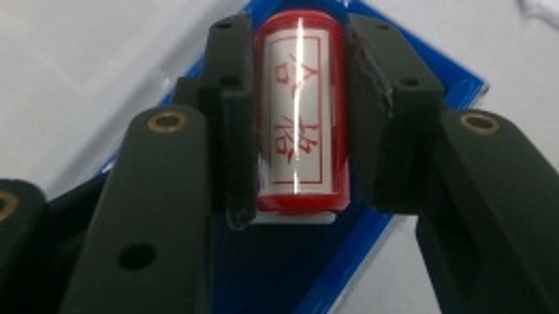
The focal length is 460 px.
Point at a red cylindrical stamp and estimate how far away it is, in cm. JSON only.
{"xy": [299, 52], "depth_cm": 10.7}
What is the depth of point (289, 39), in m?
0.108
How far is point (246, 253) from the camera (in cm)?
14.2
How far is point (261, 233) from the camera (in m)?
0.144
